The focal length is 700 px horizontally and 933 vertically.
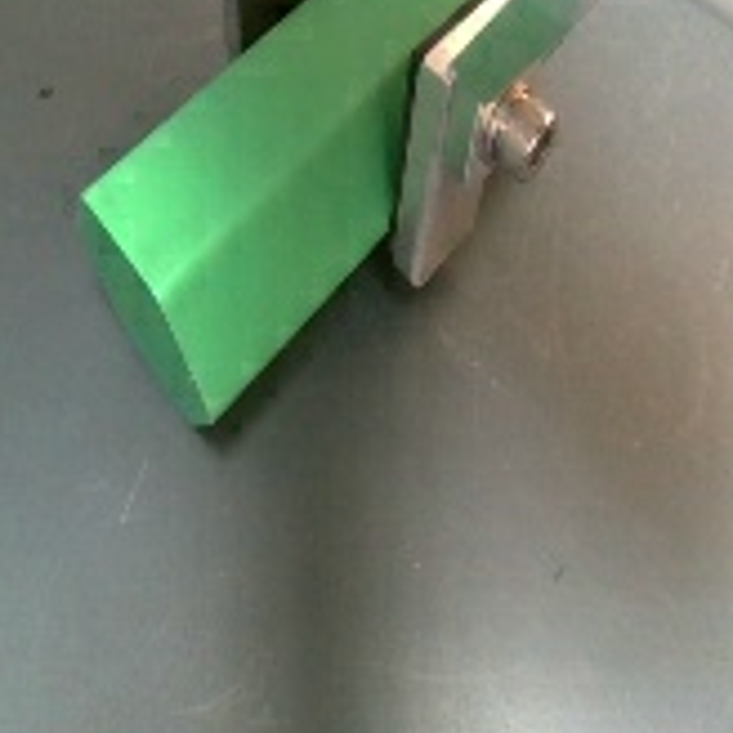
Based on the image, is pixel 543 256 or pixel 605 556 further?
pixel 543 256

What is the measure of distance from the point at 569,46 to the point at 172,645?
0.142 m

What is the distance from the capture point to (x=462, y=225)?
143mm

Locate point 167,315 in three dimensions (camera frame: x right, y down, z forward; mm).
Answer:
(-33, -6, 113)

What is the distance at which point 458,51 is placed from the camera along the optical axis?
0.113m

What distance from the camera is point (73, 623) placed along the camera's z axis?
120 millimetres

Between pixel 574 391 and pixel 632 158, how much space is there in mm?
51

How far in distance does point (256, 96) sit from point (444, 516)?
0.068 m

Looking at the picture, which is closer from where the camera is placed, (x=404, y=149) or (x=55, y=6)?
(x=404, y=149)

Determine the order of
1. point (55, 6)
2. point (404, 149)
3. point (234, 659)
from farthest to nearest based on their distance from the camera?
point (55, 6), point (404, 149), point (234, 659)

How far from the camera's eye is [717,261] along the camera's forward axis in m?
0.157

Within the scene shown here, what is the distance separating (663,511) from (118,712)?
0.100 m

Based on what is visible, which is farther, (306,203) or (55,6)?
(55,6)

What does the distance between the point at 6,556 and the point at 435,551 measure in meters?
0.077

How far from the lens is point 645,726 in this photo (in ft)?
0.397

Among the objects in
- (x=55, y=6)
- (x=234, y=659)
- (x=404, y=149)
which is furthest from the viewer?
(x=55, y=6)

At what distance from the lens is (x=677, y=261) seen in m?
0.156

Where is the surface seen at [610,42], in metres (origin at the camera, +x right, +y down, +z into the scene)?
(0.062, -0.062, 0.180)

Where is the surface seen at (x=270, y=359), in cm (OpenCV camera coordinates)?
(-1.9, -0.1, 13.5)

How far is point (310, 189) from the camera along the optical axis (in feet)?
0.415

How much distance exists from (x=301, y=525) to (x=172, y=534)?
0.024 meters

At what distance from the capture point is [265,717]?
117 mm

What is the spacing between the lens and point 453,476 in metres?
0.135
